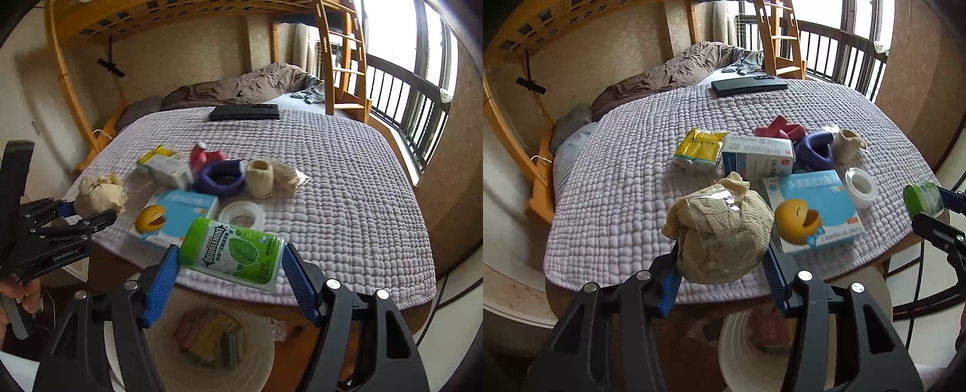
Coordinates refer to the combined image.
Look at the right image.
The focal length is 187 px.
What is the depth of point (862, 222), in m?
0.162
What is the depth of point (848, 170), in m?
0.183
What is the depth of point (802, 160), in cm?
19.1
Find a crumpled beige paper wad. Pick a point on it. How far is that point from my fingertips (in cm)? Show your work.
Where the fingertips would meet: pixel (722, 245), depth ≈ 13.1 cm
Crumpled beige paper wad: pixel (721, 232), depth ≈ 8.3 cm
Forward = object depth - fingertip depth = 8.3 - 13.1 = -4.8 cm
Right of the fingertips ≈ 0.0 cm
Down from the fingertips ≈ -1.9 cm
Distance = √(forward² + right² + down²) = √((-4.8)² + 0.0² + (-1.9)²) = 5.2 cm
